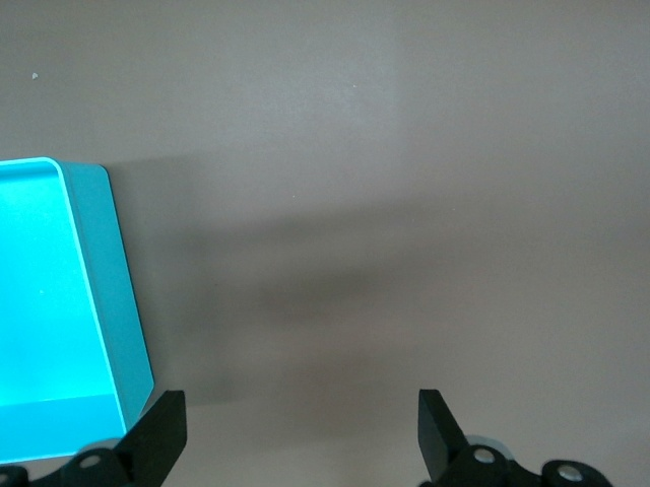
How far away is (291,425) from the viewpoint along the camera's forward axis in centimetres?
55.3

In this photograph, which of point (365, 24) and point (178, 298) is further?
point (178, 298)

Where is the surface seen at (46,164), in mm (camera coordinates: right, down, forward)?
(-277, -82, 384)

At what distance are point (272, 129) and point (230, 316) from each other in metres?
0.240

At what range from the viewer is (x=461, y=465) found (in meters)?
0.100

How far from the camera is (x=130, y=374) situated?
458 millimetres

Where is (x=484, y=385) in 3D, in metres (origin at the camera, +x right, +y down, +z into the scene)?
(0.220, 0.192, 0.548)

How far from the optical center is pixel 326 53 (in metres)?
0.439

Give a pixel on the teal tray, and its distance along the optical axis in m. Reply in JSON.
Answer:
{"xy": [113, 293], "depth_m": 0.437}

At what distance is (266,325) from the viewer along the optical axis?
514 millimetres

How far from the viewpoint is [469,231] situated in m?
0.494

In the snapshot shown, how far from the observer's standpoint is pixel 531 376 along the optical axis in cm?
54.8

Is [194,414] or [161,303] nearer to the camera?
[161,303]

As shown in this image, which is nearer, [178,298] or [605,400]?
[178,298]

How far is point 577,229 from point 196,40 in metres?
0.512

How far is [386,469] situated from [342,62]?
557 mm

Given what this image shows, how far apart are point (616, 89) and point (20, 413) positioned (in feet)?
2.756

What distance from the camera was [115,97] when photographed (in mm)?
441
